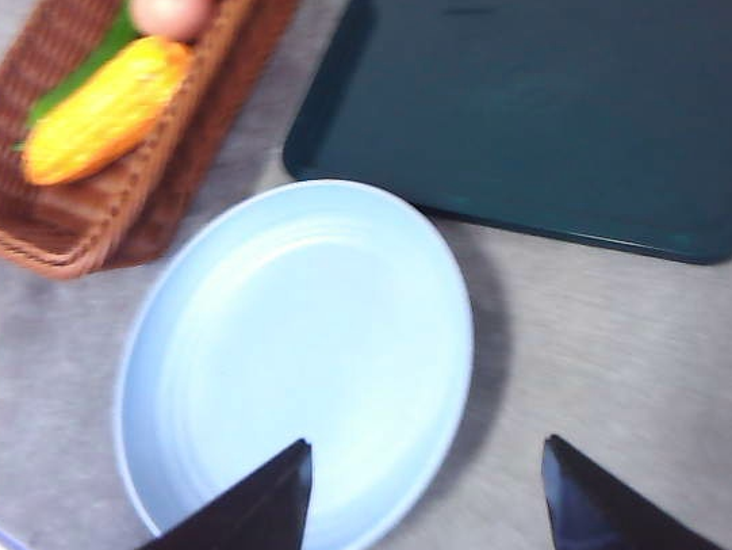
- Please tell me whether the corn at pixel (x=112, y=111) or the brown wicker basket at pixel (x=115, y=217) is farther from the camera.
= corn
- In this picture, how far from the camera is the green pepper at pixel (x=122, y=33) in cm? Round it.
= 44
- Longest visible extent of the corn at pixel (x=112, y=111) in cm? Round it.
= 14
